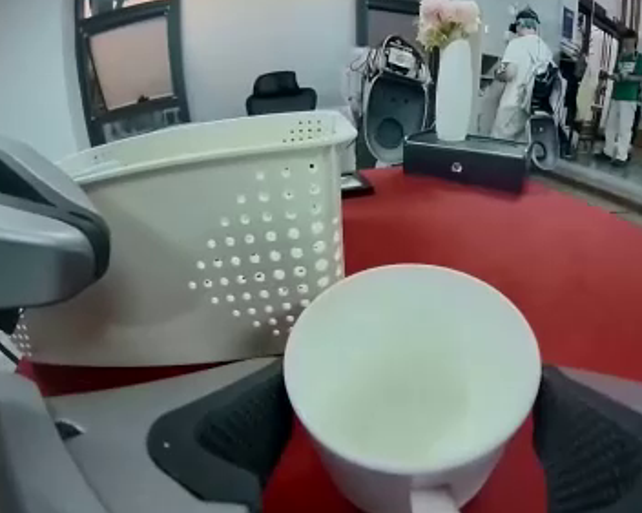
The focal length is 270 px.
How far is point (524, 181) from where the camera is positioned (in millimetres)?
365

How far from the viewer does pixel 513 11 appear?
162.7 centimetres

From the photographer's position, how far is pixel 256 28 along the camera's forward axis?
2.111 m

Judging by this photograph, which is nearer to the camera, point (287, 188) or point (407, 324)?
point (407, 324)

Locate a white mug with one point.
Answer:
[409,382]

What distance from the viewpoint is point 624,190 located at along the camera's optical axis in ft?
5.040

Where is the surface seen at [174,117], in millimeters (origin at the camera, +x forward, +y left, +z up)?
(2381, 1411, 1209)

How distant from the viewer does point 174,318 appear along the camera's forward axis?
0.563 ft

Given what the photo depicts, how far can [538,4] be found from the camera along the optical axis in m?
1.867

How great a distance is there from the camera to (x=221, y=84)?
2.305 m

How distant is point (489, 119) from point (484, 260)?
274.4 cm

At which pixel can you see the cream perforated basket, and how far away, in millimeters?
(194, 223), 135 millimeters

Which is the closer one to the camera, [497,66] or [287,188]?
[287,188]

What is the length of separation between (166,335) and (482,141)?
0.575 meters

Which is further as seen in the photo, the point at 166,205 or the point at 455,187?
the point at 455,187

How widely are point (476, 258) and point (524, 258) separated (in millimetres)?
55

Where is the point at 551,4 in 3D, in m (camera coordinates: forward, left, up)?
(1.854, -2.690, 3.325)

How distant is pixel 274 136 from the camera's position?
334 mm

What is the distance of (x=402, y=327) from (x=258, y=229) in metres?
0.086
